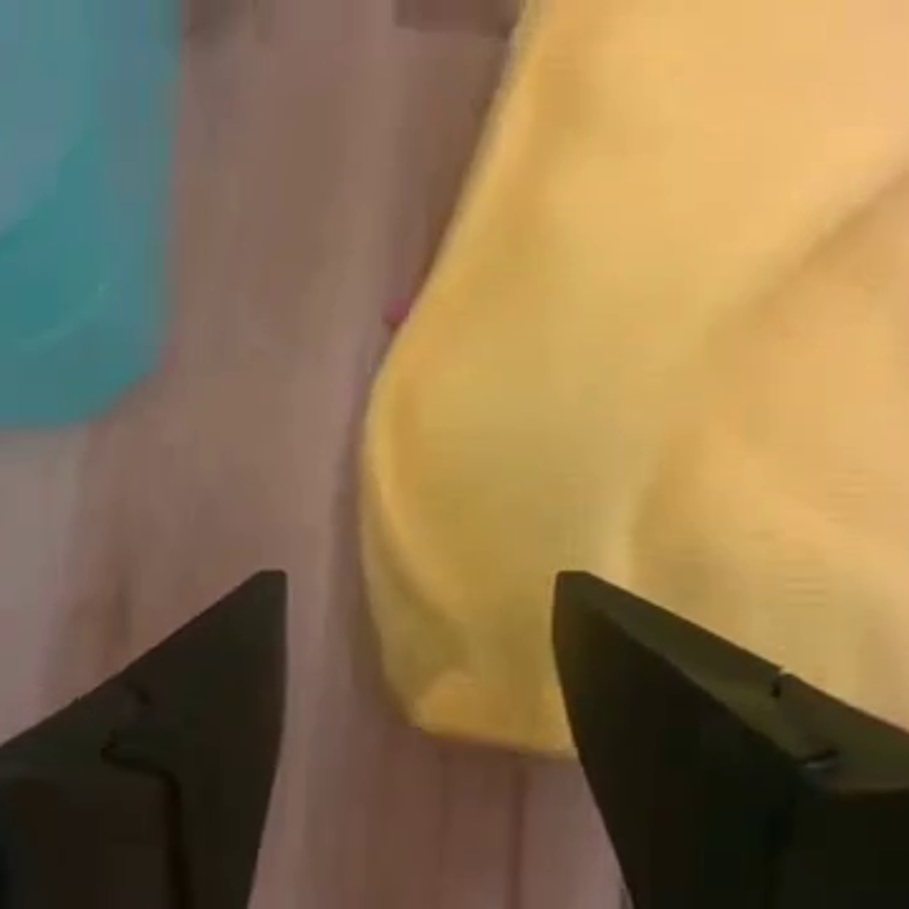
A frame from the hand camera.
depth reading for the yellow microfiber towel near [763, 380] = 12.9 cm
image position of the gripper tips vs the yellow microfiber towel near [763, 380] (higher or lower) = lower
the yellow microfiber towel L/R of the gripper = right
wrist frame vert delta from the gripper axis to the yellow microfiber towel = up: 2.2 cm
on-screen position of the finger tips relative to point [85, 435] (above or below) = below
